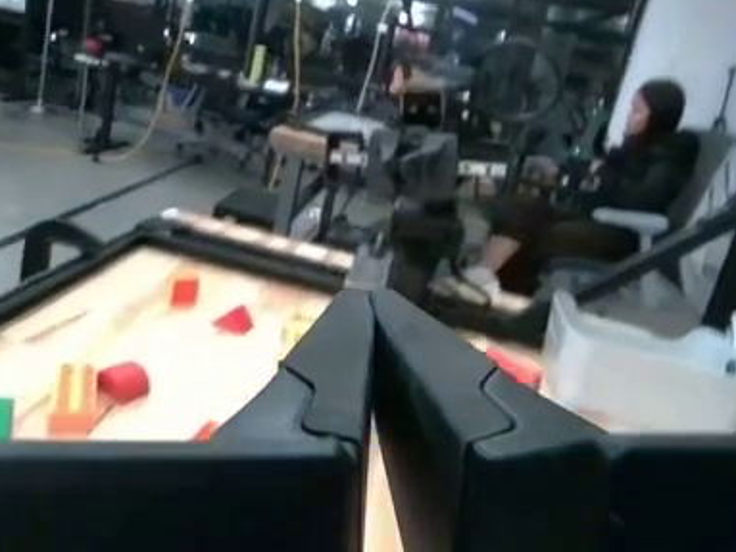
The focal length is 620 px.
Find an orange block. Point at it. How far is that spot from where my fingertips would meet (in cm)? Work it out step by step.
Where the fingertips would meet: pixel (365, 320), depth ≈ 11.0 cm
Orange block: pixel (77, 410), depth ≈ 45.0 cm
Ahead = object depth - fingertip depth = 45.0 - 11.0 = 34.0 cm
Right of the fingertips ≈ -17.7 cm
Down from the fingertips ≈ 12.5 cm
Total distance = √(ahead² + right² + down²) = √(34.0² + (-17.7)² + 12.5²) = 40.3 cm
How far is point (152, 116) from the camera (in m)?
5.552
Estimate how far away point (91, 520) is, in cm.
3.7
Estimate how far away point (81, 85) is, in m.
5.659
